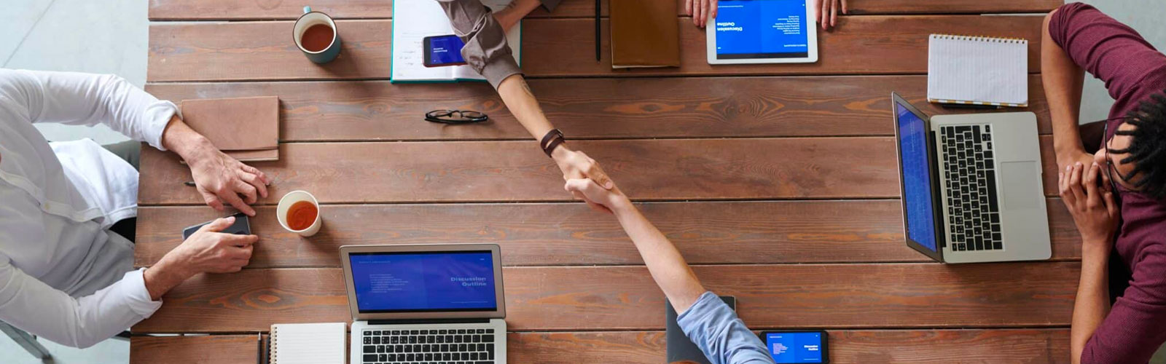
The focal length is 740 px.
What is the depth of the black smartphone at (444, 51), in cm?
188.8
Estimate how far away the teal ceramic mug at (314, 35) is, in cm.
191.4
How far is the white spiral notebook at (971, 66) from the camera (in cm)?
190.2
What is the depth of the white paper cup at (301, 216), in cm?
179.2
